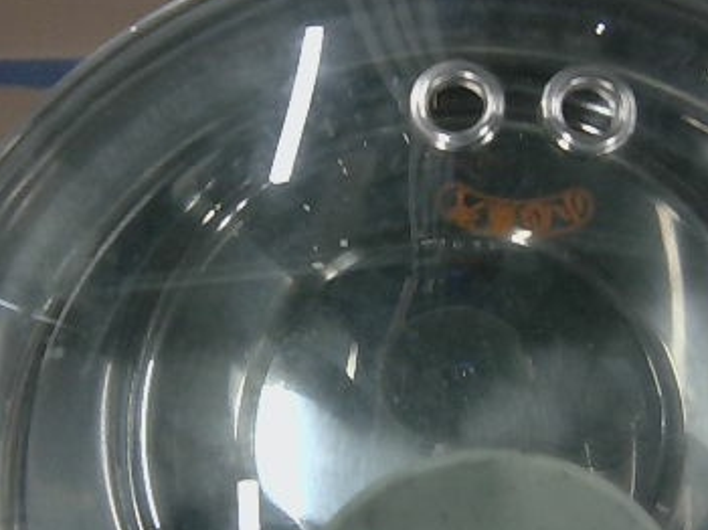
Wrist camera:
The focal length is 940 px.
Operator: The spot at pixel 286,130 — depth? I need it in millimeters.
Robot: about 209 millimeters
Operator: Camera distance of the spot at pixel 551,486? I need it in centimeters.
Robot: about 15.1 centimeters
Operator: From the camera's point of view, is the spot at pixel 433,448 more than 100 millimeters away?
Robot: yes
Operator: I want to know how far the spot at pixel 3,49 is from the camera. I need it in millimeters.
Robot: about 326 millimeters
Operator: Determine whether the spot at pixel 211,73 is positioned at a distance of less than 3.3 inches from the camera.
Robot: no
